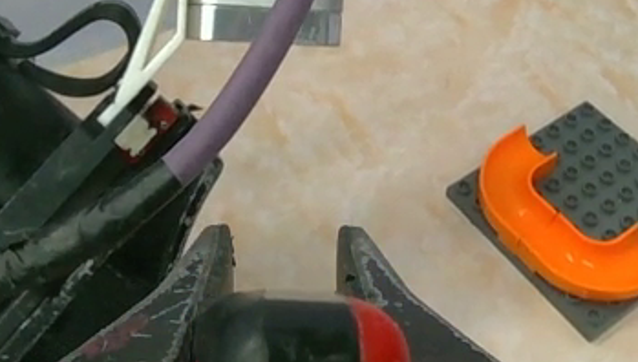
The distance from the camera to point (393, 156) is 21.4 inches.
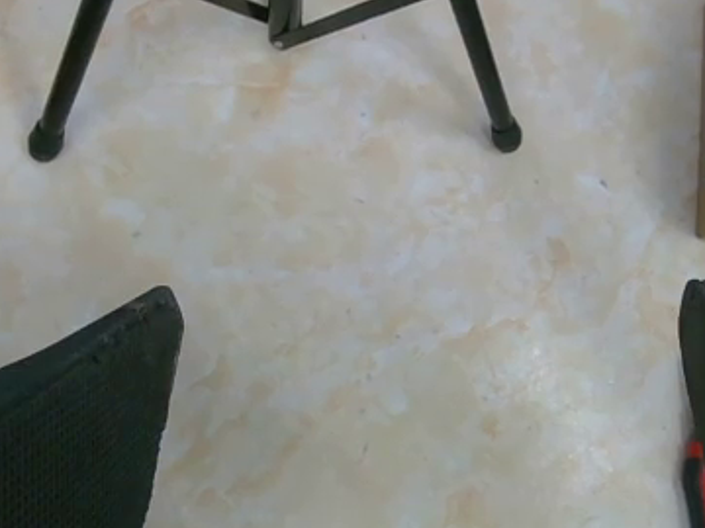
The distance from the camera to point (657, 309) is 20.1 inches.
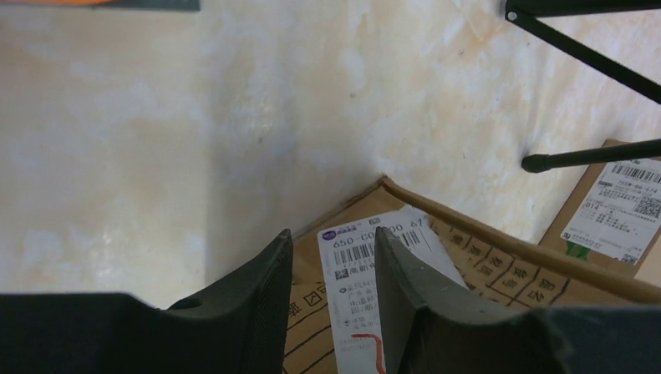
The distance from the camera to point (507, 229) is 15.0 inches.
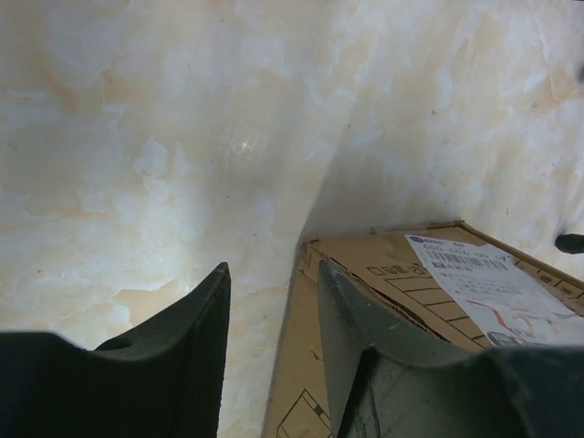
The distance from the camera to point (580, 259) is 16.5 inches.
